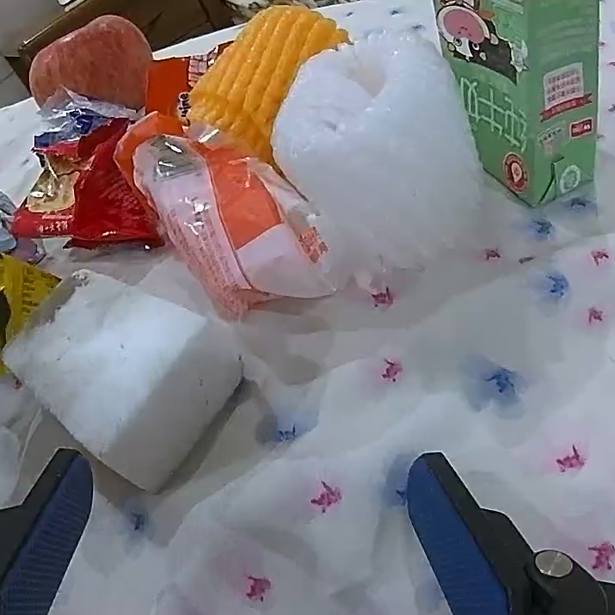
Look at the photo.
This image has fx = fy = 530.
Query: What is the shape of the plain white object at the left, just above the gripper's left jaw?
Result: It is a rectangular block with flat faces.
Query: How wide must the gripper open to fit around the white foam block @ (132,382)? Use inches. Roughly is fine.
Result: 2 inches
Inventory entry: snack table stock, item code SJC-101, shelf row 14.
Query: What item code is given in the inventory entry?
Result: The item code is SJC-101.
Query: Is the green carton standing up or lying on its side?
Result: Standing upright
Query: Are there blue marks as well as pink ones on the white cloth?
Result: Yes, there are
